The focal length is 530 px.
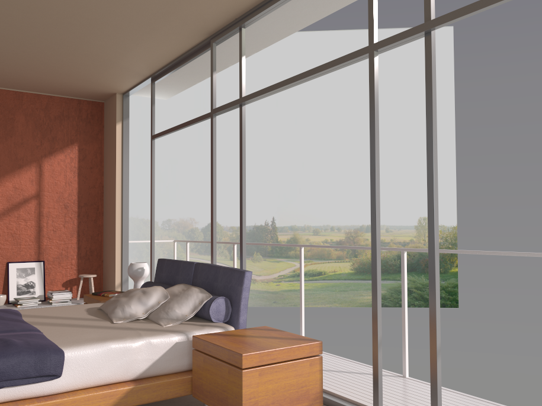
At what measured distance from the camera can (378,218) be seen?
3308 millimetres

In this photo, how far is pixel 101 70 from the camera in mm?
6356

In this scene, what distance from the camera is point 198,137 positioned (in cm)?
2466

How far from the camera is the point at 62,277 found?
746cm

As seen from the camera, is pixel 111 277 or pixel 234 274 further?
pixel 111 277

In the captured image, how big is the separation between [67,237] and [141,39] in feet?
11.3

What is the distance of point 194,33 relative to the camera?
5.17 m

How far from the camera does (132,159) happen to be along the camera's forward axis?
24.9 meters

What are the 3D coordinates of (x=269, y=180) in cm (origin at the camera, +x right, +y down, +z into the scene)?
(-8, -102, 2423)

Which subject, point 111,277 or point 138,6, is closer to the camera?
point 138,6

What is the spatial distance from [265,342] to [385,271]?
2114 centimetres

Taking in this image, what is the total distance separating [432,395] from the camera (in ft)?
9.66

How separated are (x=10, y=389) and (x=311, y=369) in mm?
1661

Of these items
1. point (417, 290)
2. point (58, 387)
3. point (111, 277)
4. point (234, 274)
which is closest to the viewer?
point (58, 387)

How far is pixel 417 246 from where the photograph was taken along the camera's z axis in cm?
2340

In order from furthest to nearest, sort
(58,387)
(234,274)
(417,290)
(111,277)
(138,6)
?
(417,290) → (111,277) → (138,6) → (234,274) → (58,387)

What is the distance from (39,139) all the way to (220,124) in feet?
57.3

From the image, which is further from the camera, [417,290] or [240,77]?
[417,290]

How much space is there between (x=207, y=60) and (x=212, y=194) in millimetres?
1764

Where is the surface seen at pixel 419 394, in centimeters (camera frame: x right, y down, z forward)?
(104, 134, 365)

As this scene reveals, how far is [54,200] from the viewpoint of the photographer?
7452 millimetres

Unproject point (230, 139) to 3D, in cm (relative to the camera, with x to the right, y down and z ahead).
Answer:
(-189, -296, 2450)

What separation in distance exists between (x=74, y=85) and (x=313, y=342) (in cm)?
540
